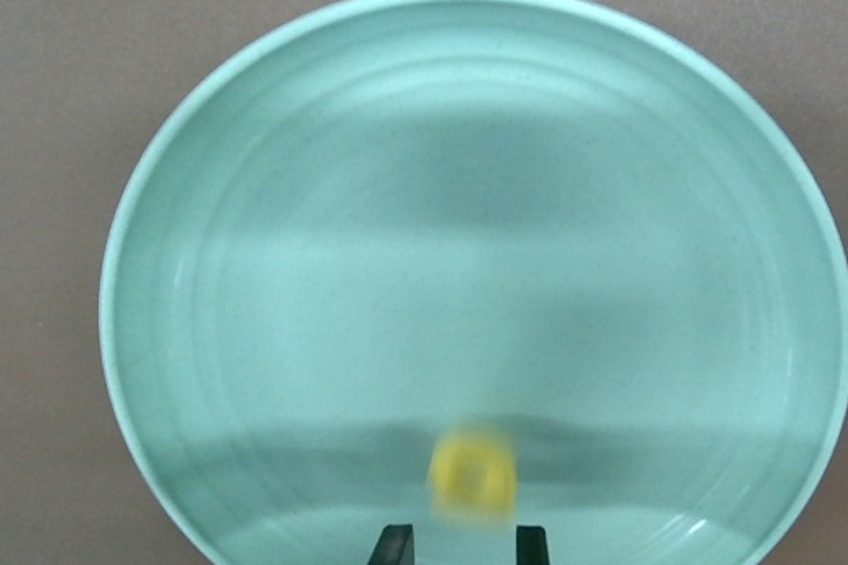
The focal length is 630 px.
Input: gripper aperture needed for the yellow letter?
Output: 2.8 cm.
